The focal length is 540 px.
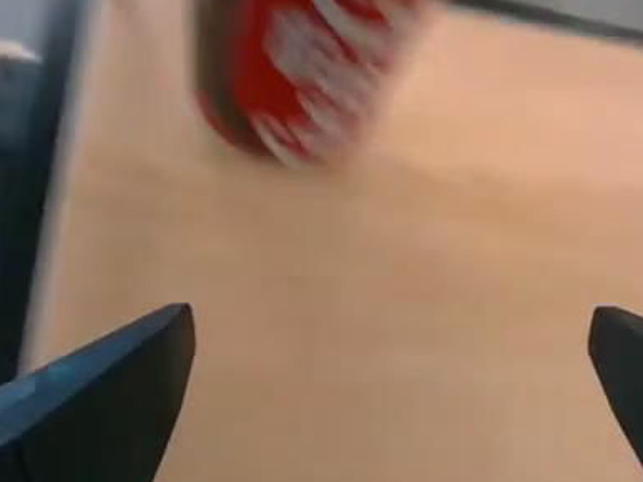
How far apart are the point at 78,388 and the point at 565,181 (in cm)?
19.4

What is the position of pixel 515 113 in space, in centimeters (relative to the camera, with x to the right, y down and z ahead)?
(7.9, -5.2, 21.5)

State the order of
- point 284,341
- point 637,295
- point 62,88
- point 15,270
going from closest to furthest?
point 284,341 → point 637,295 → point 15,270 → point 62,88

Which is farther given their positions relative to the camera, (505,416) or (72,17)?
(72,17)

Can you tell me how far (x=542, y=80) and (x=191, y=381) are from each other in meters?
0.184

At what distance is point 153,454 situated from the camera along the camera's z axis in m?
0.091

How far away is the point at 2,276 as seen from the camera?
29.2 centimetres

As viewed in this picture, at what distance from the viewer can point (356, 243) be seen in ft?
0.590

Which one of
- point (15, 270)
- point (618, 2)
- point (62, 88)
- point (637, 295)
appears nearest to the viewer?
point (637, 295)

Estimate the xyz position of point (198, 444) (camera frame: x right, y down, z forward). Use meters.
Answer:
(-0.033, 0.055, 0.148)

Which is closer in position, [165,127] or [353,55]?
[353,55]

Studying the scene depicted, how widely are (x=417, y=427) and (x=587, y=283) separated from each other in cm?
8.6

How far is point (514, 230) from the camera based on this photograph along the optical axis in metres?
0.196

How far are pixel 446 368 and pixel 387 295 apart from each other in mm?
30

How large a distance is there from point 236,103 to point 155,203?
0.131ft

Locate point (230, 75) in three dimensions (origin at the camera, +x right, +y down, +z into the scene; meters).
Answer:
(-0.027, -0.049, 0.159)

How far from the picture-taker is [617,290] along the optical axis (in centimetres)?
19.7

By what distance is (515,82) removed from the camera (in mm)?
221

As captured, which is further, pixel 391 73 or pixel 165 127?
pixel 165 127

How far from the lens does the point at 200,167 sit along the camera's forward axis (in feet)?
0.582

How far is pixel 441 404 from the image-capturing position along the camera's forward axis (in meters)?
0.167

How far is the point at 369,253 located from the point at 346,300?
0.018 m

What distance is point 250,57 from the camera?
0.488ft
